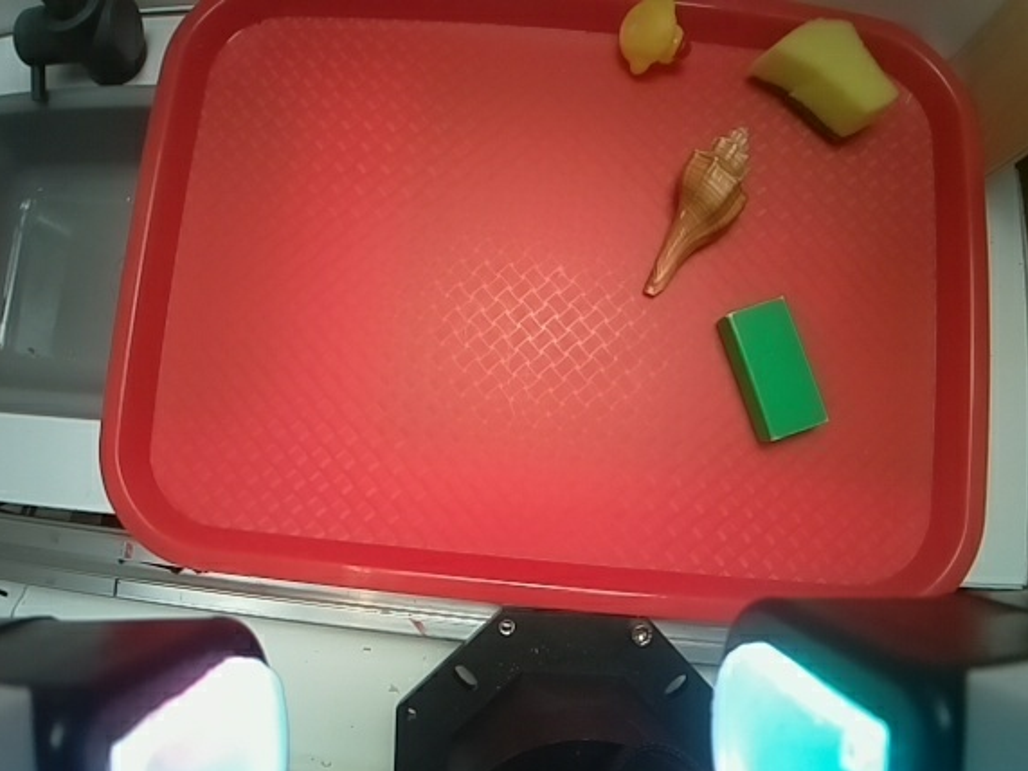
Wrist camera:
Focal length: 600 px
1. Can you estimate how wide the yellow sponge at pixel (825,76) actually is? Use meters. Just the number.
0.04
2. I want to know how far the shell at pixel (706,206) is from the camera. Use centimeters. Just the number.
26
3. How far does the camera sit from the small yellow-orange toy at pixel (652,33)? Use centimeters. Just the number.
27
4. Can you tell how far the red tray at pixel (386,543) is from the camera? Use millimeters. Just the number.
279
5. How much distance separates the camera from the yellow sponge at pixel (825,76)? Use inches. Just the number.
10
